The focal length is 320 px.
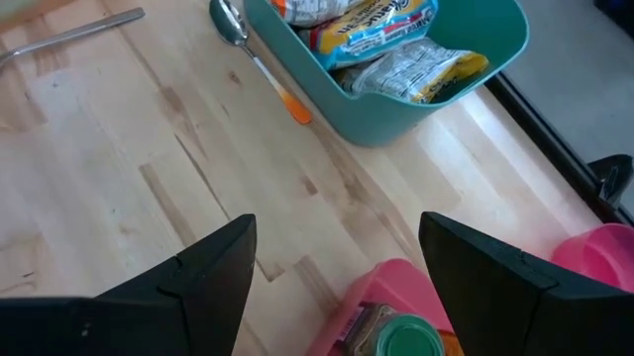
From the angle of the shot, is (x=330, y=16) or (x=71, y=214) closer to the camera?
(x=71, y=214)

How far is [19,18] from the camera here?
319 mm

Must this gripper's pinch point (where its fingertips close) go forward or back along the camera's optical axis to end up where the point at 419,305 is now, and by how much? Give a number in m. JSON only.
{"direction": "forward", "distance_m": 0.160}

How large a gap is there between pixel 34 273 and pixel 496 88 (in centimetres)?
51.7

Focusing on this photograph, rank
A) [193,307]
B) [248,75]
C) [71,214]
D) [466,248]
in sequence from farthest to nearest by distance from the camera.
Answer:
[248,75] → [71,214] → [466,248] → [193,307]

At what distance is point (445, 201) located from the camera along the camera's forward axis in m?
0.349

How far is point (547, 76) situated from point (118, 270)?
217.9 centimetres

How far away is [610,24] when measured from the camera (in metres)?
2.030

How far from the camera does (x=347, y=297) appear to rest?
0.283 meters

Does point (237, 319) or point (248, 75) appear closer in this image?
point (237, 319)

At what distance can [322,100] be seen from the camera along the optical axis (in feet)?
1.059

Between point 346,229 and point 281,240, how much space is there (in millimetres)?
64

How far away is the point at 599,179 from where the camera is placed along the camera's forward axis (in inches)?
15.00

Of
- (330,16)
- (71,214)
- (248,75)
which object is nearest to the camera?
(71,214)

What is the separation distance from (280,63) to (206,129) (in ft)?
0.373

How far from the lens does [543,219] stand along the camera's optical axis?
367mm

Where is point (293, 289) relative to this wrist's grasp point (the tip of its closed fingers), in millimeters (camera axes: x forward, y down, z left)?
(178, 82, 30)

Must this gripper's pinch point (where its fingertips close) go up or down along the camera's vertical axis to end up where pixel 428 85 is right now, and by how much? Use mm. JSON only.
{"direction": "up", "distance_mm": 101}

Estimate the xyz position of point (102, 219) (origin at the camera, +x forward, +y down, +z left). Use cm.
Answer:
(27.5, 3.7, 18.3)

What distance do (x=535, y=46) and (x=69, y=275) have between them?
7.528 feet

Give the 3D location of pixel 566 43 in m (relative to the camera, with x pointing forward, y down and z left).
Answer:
(1.889, -0.790, -1.484)

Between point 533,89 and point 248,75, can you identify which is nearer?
point 248,75

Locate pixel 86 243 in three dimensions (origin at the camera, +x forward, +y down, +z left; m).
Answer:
(0.266, 0.056, 0.191)

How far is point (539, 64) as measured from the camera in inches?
70.33

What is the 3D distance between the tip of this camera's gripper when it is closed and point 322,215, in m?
0.207

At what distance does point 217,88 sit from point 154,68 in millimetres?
67

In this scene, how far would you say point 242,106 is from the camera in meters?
0.337
